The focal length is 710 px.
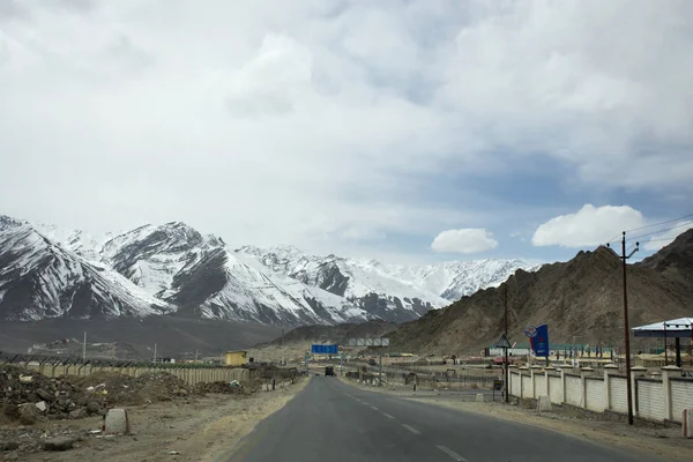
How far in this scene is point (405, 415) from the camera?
30.7 metres

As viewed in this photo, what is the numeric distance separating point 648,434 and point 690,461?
29.4 feet

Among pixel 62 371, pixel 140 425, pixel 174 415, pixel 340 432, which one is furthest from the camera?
pixel 62 371

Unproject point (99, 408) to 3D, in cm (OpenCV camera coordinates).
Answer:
(-1295, 931, 3747)

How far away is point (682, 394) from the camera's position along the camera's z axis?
27188mm

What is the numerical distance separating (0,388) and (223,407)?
17.5 meters

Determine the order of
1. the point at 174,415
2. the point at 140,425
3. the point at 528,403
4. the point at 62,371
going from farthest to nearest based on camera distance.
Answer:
the point at 62,371, the point at 528,403, the point at 174,415, the point at 140,425

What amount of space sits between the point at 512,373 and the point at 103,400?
2850 centimetres

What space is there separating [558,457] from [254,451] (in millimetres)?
7338

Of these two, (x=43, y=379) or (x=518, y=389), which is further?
(x=518, y=389)

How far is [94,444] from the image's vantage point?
853 inches

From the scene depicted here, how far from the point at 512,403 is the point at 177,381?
2854cm

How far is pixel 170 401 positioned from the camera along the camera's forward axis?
5150cm

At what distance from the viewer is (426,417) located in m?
29.1

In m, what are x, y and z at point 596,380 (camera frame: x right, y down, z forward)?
(12.44, 7.44, 35.50)

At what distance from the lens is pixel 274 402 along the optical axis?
51562 mm

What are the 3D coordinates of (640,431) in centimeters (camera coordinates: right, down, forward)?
(1121, 764, 2722)

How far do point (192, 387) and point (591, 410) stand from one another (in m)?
41.3

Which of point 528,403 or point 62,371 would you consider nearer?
point 528,403

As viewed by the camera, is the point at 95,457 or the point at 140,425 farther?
the point at 140,425

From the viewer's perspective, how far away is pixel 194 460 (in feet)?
56.7

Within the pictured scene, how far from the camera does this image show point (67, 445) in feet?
66.8

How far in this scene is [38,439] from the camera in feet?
76.2
